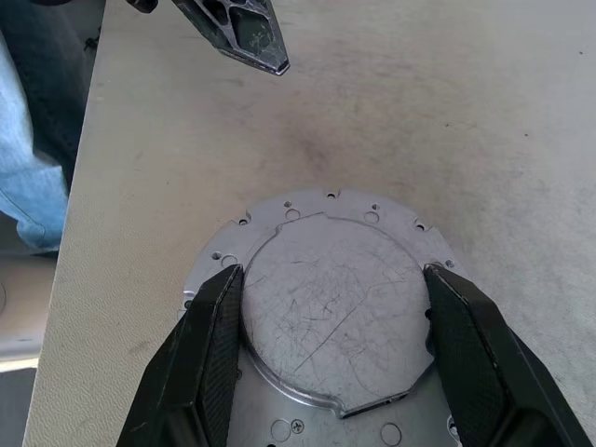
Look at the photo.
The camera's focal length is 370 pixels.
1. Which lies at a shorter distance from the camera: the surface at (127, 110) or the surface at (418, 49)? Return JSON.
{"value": "surface at (127, 110)"}
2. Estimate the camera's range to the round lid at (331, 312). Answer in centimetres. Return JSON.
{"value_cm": 9.5}
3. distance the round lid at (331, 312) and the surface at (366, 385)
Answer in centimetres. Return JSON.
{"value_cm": 1.9}
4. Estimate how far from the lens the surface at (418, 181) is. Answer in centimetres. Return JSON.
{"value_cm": 18.5}
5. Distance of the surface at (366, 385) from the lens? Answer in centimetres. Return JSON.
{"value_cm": 8.4}
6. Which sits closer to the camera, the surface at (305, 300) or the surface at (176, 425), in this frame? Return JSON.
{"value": "surface at (176, 425)"}
